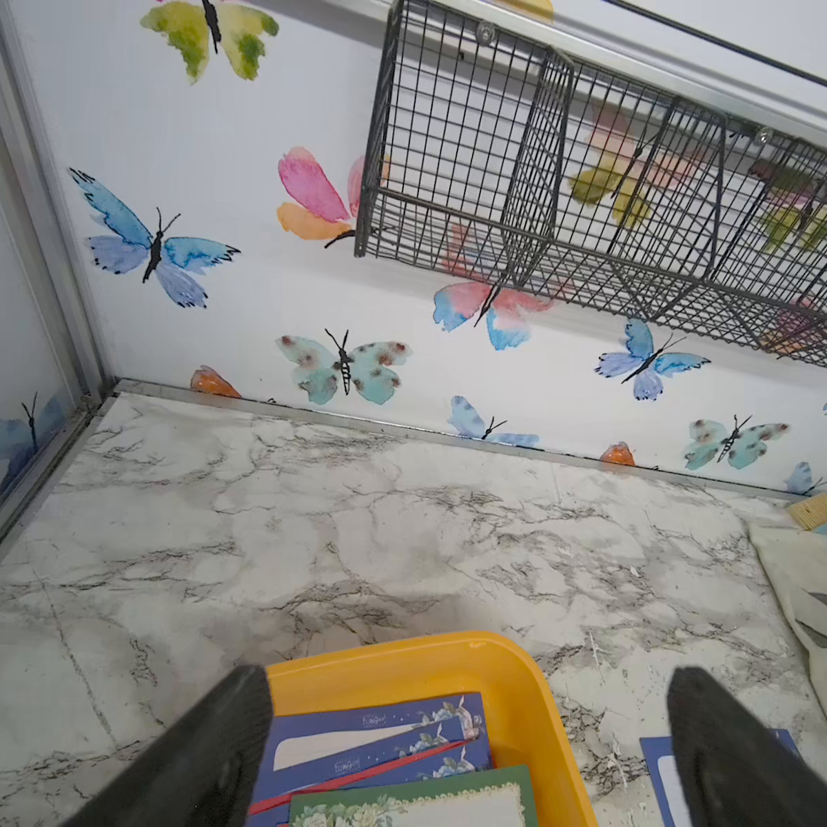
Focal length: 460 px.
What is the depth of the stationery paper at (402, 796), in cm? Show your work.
Physical size: about 16.6 cm
Edges: (295, 796), (533, 796)
Size in the image = 533 - 295 = 238 px
Distance = focal length * physical size / size in the image = 460 * 16.6 / 238 = 32.1 cm
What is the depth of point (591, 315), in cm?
52.5
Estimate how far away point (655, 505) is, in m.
0.621
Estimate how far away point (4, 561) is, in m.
0.370
